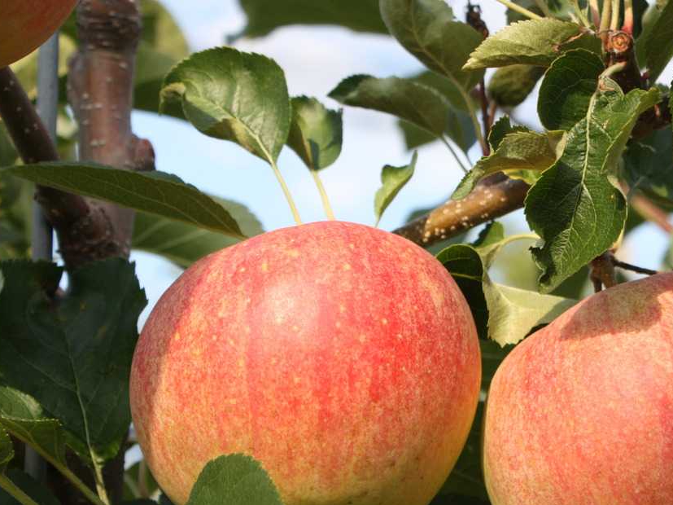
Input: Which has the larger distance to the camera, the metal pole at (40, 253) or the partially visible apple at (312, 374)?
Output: The metal pole lies farther out.
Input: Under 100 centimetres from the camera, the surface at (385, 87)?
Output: yes
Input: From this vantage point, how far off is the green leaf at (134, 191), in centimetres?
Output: Around 41.9 centimetres.
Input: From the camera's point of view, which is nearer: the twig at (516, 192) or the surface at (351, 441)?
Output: Should be the surface at (351, 441).
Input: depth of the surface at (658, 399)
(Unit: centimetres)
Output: Roughly 37.3 centimetres from the viewpoint.
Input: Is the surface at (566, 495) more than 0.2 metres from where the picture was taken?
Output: yes
